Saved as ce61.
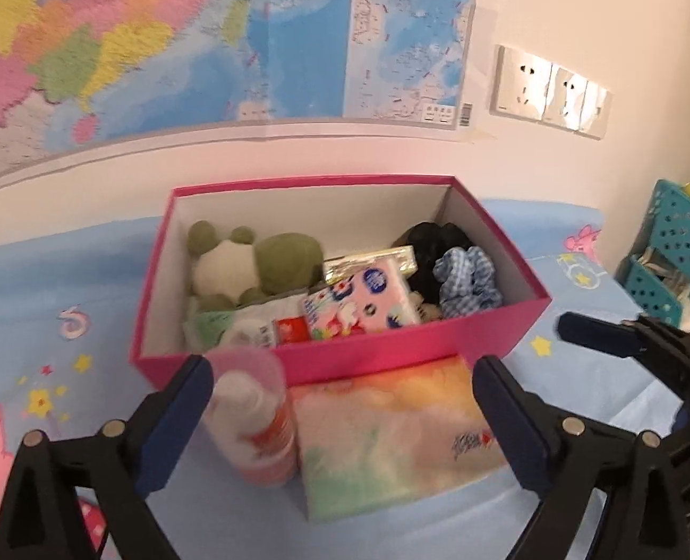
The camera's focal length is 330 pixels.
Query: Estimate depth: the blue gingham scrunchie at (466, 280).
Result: 239 mm
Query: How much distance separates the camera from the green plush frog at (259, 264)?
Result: 267 mm
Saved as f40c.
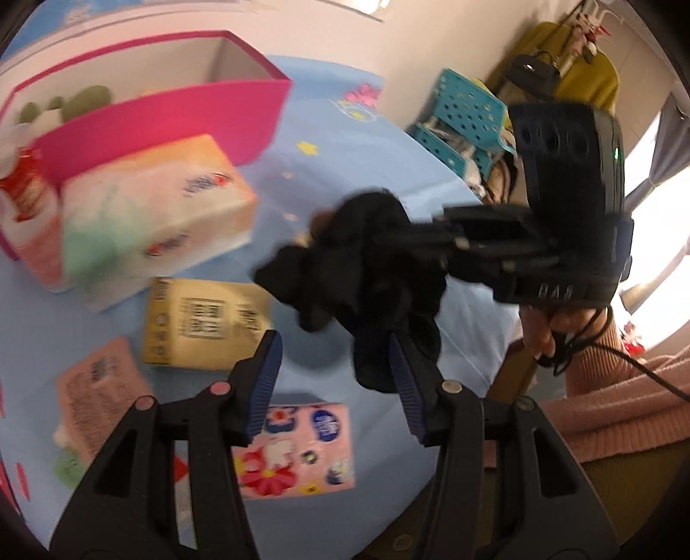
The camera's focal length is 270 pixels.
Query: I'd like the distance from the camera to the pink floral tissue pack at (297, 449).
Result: 109 mm
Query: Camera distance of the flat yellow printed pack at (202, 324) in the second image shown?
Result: 128 mm
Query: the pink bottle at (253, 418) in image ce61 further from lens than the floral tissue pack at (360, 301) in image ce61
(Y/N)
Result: N
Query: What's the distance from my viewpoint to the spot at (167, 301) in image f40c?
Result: 125 mm
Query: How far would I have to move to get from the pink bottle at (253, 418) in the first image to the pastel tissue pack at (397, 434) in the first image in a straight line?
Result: 89 mm
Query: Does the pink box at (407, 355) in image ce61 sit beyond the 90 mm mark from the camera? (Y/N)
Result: Y
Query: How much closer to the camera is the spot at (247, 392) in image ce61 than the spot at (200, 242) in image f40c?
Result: 22 mm
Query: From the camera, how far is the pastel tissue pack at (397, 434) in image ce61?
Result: 169 mm
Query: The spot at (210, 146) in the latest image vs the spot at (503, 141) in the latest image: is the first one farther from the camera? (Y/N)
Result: N
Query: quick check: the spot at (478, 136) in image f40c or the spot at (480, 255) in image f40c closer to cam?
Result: the spot at (480, 255) in image f40c
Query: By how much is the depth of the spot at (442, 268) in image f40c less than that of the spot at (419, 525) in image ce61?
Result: 49 mm
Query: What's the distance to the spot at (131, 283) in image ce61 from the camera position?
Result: 312 mm
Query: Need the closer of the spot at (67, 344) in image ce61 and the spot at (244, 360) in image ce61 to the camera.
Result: the spot at (244, 360) in image ce61
